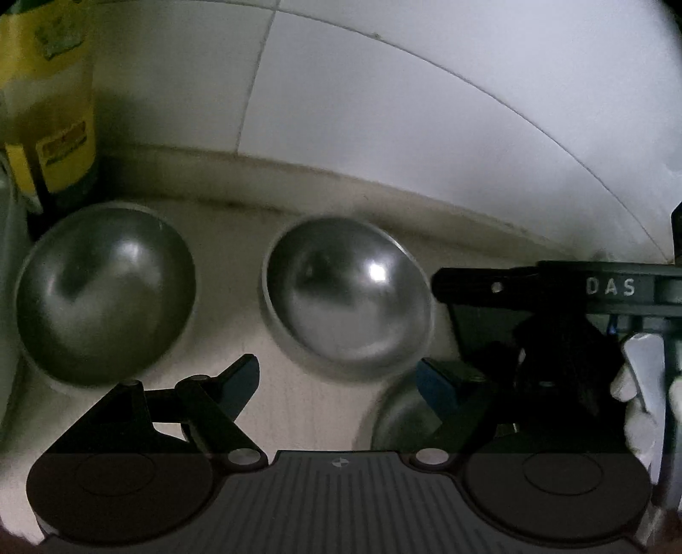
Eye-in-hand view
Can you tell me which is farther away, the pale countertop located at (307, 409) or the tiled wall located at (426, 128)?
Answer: The tiled wall
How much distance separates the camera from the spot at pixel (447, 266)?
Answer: 31.0 cm
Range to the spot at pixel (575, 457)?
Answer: 4.8 cm
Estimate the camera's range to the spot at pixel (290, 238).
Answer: 19.1 cm
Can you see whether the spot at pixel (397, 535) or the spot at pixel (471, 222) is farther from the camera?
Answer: The spot at pixel (471, 222)
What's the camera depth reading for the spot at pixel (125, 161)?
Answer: 19.7 cm
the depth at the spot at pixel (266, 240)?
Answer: 24.6 cm
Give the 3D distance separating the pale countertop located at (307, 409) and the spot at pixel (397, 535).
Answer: 15.5 cm
